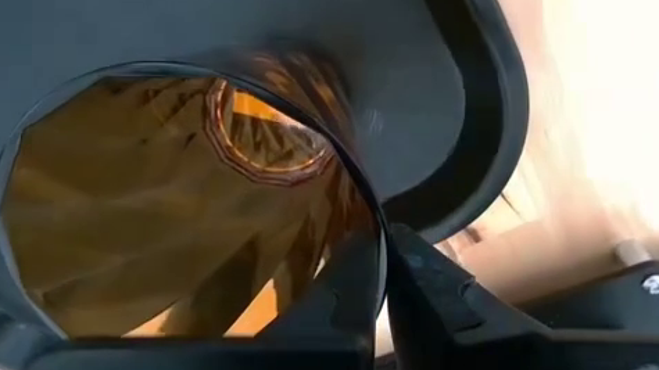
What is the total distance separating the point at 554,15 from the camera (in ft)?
0.570

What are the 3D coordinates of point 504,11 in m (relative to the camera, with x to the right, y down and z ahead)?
(0.070, -0.070, 0.175)

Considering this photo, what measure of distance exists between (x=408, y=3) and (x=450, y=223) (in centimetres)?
10.0

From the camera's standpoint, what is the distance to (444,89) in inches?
7.51

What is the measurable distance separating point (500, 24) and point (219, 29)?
0.379 ft

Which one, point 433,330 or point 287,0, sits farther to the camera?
point 287,0

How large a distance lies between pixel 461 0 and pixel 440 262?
12.9cm

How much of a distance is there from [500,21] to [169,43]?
13.9cm

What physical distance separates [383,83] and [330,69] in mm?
24

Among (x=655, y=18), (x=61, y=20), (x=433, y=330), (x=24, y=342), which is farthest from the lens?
(x=24, y=342)

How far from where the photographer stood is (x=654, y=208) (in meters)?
0.210

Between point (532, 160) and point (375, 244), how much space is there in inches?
5.53

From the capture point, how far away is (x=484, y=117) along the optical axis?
0.193 metres

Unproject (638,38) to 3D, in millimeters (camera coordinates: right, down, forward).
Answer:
(126, -60, 175)

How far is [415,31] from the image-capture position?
0.180 m

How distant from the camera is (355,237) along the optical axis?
9.5 cm

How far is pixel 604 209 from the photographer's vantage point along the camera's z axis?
212 millimetres

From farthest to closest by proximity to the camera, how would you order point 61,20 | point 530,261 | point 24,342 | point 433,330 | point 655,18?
point 24,342 → point 530,261 → point 61,20 → point 655,18 → point 433,330

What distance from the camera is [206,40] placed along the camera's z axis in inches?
7.55

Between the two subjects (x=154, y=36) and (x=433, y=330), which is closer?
(x=433, y=330)

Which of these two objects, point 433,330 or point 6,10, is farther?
point 6,10

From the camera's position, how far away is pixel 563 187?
0.208 meters

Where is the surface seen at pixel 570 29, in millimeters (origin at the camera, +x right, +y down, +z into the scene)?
(98, -63, 176)
